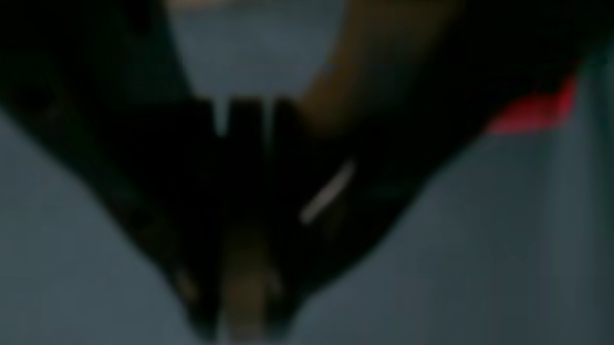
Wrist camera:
1. Tell me the distance from the camera to pixel (544, 307). No need to be exact. Reply in plain English.
Pixel (544, 307) lies at roughly 9 inches from the camera.
2. What's the range from the camera to pixel (236, 83)? No need to be exact. Reply in plain English.
The estimated depth of pixel (236, 83) from the camera is 9 inches.
3. What distance is pixel (89, 272) from the camera at? No need to be exact. Reply in plain English.
The depth at pixel (89, 272) is 8 inches.
